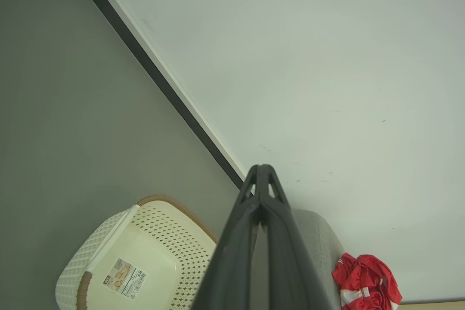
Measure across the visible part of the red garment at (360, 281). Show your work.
Actual span ≈ 17.1 cm
Edge pixels: (335, 281), (395, 281)
Span in the image = 395 - 335 = 60 px
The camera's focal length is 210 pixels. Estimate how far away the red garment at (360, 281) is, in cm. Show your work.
Depth = focal length × actual span / span in the image = 210 × 17.1 / 60 = 59.9 cm
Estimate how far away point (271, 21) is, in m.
0.491
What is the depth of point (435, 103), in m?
0.551
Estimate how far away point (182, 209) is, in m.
0.418
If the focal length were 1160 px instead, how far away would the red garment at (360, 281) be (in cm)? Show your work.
Depth = focal length × actual span / span in the image = 1160 × 17.1 / 60 = 330.6 cm
